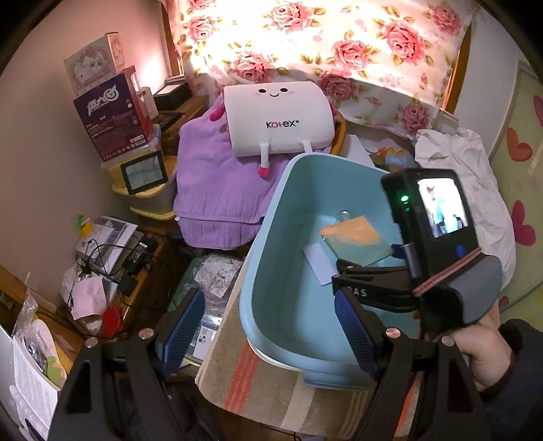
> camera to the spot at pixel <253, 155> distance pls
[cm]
63.5 cm
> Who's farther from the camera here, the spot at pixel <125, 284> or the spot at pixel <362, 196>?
the spot at pixel <125, 284>
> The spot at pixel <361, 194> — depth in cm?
38.1 cm
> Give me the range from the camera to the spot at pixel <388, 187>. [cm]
13.1 cm
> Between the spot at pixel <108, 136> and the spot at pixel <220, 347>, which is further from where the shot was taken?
the spot at pixel <108, 136>
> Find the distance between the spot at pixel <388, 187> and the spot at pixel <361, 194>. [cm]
27.3 cm
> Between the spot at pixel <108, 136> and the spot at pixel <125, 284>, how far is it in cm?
52.7 cm
